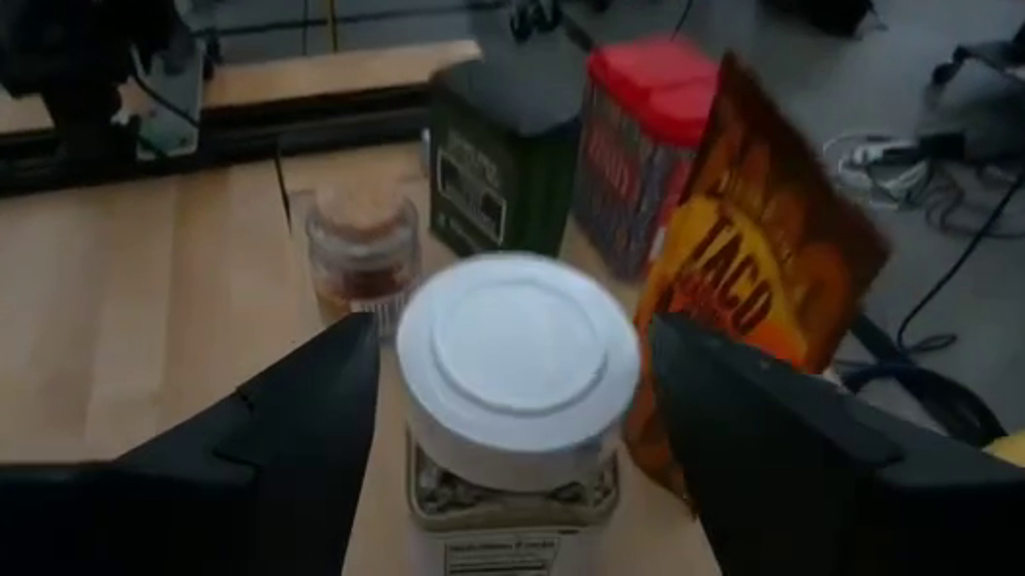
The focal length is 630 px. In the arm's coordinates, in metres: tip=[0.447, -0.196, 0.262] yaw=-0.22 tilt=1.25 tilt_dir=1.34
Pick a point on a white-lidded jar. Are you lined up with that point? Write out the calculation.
White-lidded jar: at (513, 361)
Spot straight below the gripper: (514, 359)
Error right in the picture: about 0.000 m
Error up in the picture: about 0.000 m
Picture right, in the arm's axes = (cos(yaw), sin(yaw)) = (cos(-0.22), sin(-0.22)) = (0.976, -0.218)
Picture up, in the arm's axes = (-sin(yaw), cos(yaw)) = (0.218, 0.976)
Move = error right * picture right + error up * picture up = 0.000 * (0.976, -0.218) + 0.000 * (0.218, 0.976) = (0.000, 0.000) m
Target = tip + move = (0.447, -0.196) + (0.000, 0.000) = (0.447, -0.196) m
Length of the move = sqrt(0.000^2 + 0.000^2) = 0.000 m
Lined up (within 0.02 m)? 0.000 < 0.02, so yes
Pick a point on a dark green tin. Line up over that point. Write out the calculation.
Dark green tin: at (497, 160)
Spot straight below the gripper: (514, 359)
Error right in the picture: about 0.006 m (as if seen from straight overhead; perspective puts the point's pixel left of the landing spot)
Error up in the picture: about 0.119 m
Picture right, in the arm's axes = (cos(yaw), sin(yaw)) = (cos(-0.22), sin(-0.22)) = (0.976, -0.218)
Picture up, in the arm's axes = (-sin(yaw), cos(yaw)) = (0.218, 0.976)
Move = error right * picture right + error up * picture up = 0.006 * (0.976, -0.218) + 0.119 * (0.218, 0.976) = (0.032, 0.115) m
Target = tip + move = (0.447, -0.196) + (0.032, 0.115) = (0.479, -0.081) m
Length of the move = sqrt(0.032^2 + 0.115^2) = 0.119 m
Already lined up (within 0.02 m)? 0.119 >= 0.02, so no
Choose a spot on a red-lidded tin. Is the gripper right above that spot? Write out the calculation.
Red-lidded tin: at (645, 150)
Spot straight below the gripper: (514, 359)
Error right in the picture: about 0.060 m
Error up in the picture: about 0.124 m
Picture right, in the arm's axes = (cos(yaw), sin(yaw)) = (cos(-0.22), sin(-0.22)) = (0.976, -0.218)
Picture up, in the arm's axes = (-sin(yaw), cos(yaw)) = (0.218, 0.976)
Move = error right * picture right + error up * picture up = 0.060 * (0.976, -0.218) + 0.124 * (0.218, 0.976) = (0.086, 0.108) m
Target = tip + move = (0.447, -0.196) + (0.086, 0.108) = (0.533, -0.088) m
Length of the move = sqrt(0.086^2 + 0.108^2) = 0.138 m
Lined up (within 0.02 m)? 0.138 >= 0.02, so no
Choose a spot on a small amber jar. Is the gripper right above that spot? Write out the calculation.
Small amber jar: at (362, 247)
Spot straight below the gripper: (514, 359)
Error right in the picture: about -0.040 m
Error up in the picture: about 0.087 m
Picture right, in the arm's axes = (cos(yaw), sin(yaw)) = (cos(-0.22), sin(-0.22)) = (0.976, -0.218)
Picture up, in the arm's axes = (-sin(yaw), cos(yaw)) = (0.218, 0.976)
Move = error right * picture right + error up * picture up = -0.040 * (0.976, -0.218) + 0.087 * (0.218, 0.976) = (-0.020, 0.094) m
Target = tip + move = (0.447, -0.196) + (-0.020, 0.094) = (0.427, -0.102) m
Length of the move = sqrt((-0.020)^2 + 0.094^2) = 0.096 m
Lined up (within 0.02 m)? 0.096 >= 0.02, so no
